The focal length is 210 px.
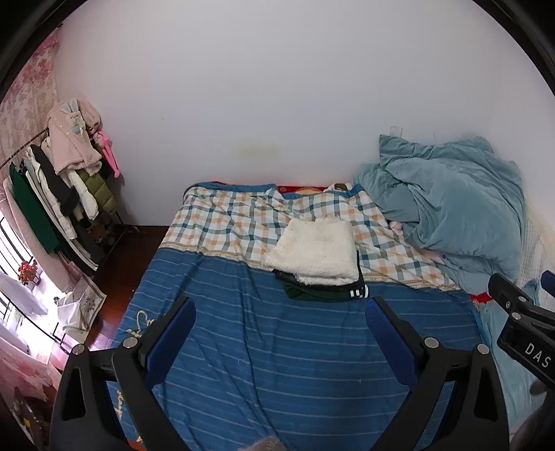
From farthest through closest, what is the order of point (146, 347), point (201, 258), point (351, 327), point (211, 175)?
1. point (211, 175)
2. point (201, 258)
3. point (351, 327)
4. point (146, 347)

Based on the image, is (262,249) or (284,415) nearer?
(284,415)

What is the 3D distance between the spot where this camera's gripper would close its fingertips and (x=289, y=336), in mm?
539

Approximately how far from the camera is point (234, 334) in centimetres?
60.1

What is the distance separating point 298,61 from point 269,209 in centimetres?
73.1

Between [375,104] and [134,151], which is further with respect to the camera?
[134,151]

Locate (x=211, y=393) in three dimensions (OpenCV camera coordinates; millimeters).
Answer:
(-187, 444, 456)

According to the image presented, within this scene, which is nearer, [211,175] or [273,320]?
[273,320]

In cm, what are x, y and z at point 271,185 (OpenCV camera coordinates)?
(-4.0, -27.3, 114.2)

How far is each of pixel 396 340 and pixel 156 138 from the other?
1.39m

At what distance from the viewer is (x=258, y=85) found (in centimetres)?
82.0

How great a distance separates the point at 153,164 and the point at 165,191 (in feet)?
0.72

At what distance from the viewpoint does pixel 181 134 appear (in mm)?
1019

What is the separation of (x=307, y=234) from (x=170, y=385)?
0.65 metres

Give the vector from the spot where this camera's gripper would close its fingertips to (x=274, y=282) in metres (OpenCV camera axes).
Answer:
(-0.013, 0.130, 0.616)

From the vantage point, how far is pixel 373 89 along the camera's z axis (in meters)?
0.75

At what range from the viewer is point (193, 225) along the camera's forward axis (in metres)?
0.96

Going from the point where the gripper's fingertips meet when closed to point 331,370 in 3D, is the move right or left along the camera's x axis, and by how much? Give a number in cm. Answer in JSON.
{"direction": "right", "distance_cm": 15.1}

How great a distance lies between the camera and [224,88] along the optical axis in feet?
2.75

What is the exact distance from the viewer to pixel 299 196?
3.568 ft

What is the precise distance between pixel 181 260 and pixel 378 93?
115.9 centimetres

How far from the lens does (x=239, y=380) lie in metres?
0.49

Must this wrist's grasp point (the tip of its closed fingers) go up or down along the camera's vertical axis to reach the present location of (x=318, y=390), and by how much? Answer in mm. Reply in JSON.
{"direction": "down", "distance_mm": 391}

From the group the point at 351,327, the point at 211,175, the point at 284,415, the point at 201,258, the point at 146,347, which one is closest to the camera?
the point at 146,347

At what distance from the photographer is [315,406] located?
0.43 metres

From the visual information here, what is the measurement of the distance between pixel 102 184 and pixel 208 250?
93.1cm

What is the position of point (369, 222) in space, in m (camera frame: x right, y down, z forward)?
(0.386, -0.054, 0.848)
